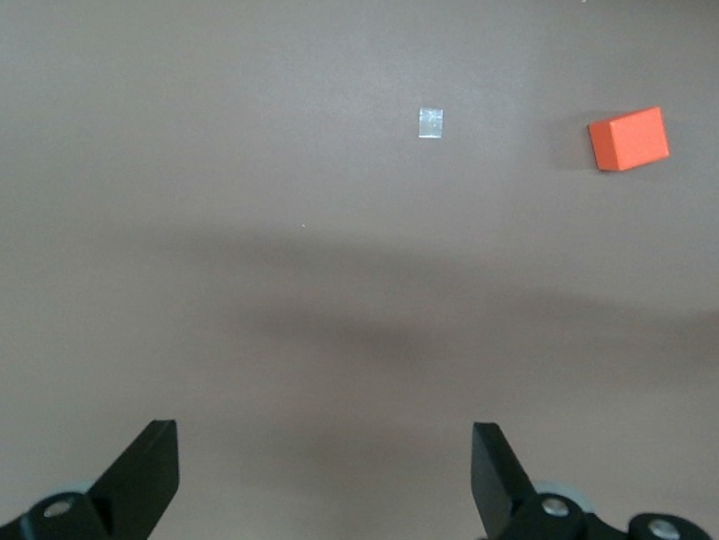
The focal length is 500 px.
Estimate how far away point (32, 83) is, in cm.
51.5
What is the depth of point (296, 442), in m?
0.582
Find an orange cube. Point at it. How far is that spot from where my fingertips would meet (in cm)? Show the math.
Where the fingertips would meet: at (326, 433), depth ≈ 16.4 cm
Orange cube: at (627, 141), depth ≈ 47.4 cm
Forward = object depth - fingertip depth = 47.4 - 16.4 = 31.0 cm
Right of the fingertips ≈ 26.8 cm
Down from the fingertips ≈ -16.0 cm
Straight-line distance = √(forward² + right² + down²) = √(31.0² + 26.8² + (-16.0)²) = 44.0 cm
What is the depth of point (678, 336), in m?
0.551
